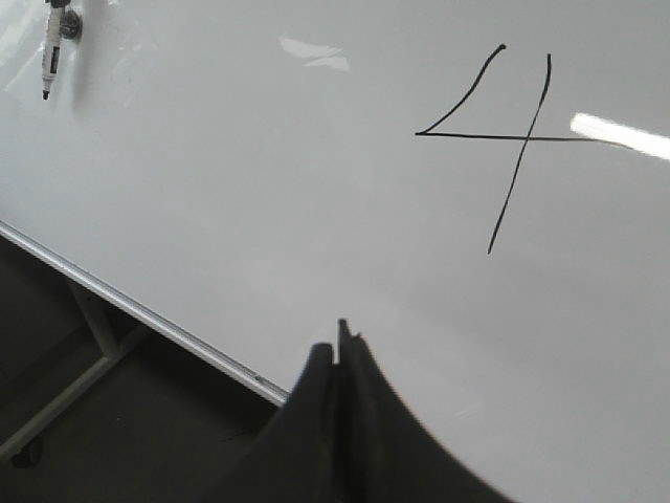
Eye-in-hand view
point (286,269) camera distance ... 464 mm
lens-to-whiteboard at (263,210) distance ... 468 mm
distance from camera to the marker at (48,58) ... 545 mm
nearer item, point (401,456) vs point (517,178) ... Point (401,456)
depth at point (109,466) ... 1185 mm
nearer of point (514,387) and point (285,307) ... Point (514,387)
camera range to point (632,107) ... 333 mm
